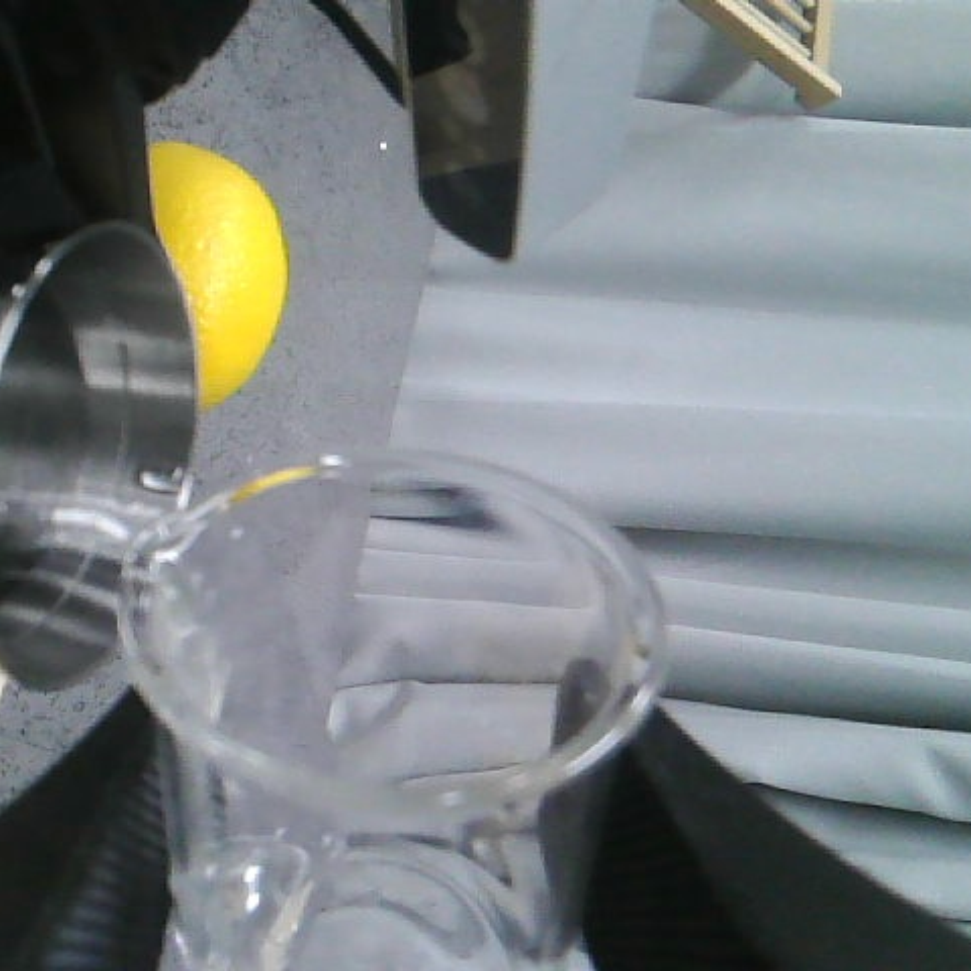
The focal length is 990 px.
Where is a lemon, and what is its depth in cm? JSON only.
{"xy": [217, 221], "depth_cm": 28.7}
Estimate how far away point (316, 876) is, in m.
0.090
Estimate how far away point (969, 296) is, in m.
0.672
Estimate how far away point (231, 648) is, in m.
0.117
